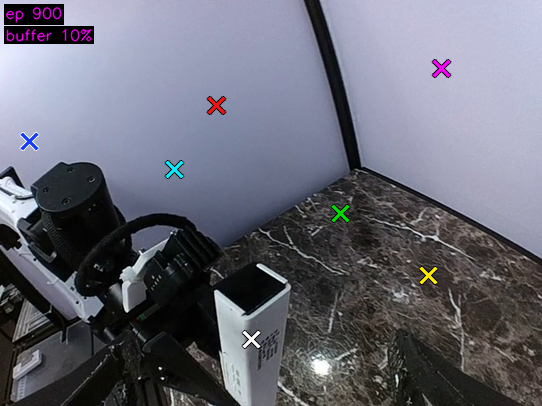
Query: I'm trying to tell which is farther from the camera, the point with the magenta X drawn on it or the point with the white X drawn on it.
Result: The point with the magenta X drawn on it.
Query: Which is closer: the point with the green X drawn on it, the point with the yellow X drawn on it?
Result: The point with the yellow X drawn on it.
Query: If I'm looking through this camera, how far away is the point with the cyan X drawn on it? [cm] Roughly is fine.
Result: About 66cm.
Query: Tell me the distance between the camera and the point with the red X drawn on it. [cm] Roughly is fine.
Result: About 65cm.
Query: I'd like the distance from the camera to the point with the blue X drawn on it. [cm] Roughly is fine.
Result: About 48cm.
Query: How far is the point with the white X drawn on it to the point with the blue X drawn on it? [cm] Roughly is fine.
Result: About 64cm.
